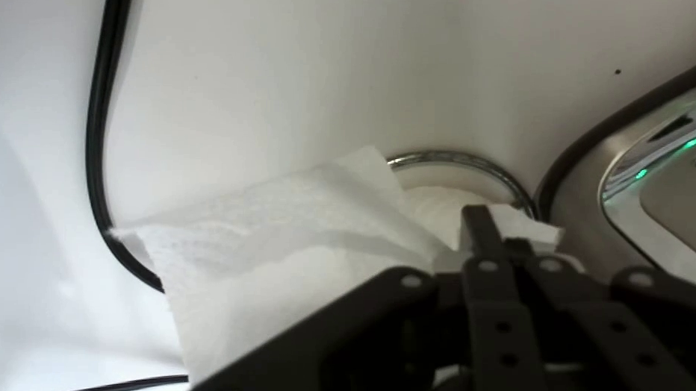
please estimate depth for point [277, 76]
22.4 cm
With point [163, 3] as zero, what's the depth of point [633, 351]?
-11.8 cm
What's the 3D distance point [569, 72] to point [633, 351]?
17.5 cm
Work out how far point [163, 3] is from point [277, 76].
4.9 cm
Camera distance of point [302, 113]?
23.3 cm
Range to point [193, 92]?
22.5 cm
